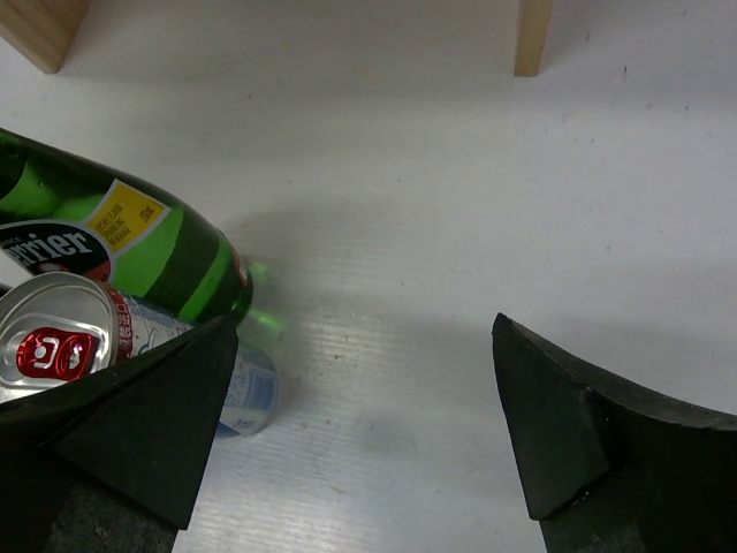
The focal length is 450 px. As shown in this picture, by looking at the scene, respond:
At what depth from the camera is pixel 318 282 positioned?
274 mm

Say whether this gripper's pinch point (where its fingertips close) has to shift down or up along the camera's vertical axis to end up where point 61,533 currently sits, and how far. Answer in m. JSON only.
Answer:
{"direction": "down", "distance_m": 0.024}

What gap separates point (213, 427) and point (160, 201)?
11.0cm

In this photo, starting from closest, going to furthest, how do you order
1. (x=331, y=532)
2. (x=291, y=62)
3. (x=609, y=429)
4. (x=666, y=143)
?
(x=609, y=429) < (x=331, y=532) < (x=666, y=143) < (x=291, y=62)

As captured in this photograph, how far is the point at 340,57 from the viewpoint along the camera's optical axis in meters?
0.33

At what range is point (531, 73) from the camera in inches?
11.56

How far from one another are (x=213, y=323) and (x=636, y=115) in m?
0.27

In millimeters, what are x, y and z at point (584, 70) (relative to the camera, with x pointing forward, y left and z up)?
(292, -134, 132)

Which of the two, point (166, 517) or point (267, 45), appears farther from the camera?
point (267, 45)

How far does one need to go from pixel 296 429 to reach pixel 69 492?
7.21 inches

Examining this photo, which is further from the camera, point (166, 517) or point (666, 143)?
point (666, 143)

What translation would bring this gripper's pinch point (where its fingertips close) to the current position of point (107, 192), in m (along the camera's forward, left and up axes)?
(0.021, 0.097, 0.049)

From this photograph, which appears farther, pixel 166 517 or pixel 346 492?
pixel 346 492

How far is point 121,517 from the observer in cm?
8.5

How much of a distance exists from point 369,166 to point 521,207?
9.9 cm

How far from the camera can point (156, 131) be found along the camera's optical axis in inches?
13.21

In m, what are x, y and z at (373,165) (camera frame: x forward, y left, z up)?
(0.295, 0.003, 0.071)

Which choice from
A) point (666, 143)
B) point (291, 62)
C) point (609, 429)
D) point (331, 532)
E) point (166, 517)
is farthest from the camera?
point (291, 62)

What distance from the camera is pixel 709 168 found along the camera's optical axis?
256mm

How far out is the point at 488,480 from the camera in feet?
0.73

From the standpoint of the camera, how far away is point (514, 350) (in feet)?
0.41

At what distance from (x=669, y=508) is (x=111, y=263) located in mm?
187

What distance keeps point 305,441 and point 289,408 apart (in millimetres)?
20

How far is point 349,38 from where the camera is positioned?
1.096 ft

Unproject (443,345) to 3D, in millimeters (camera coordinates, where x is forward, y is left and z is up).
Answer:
(249, -36, -39)

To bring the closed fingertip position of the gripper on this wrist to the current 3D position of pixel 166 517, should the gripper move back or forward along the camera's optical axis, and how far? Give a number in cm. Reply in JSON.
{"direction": "back", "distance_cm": 4.7}

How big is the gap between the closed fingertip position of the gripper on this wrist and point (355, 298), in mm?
118
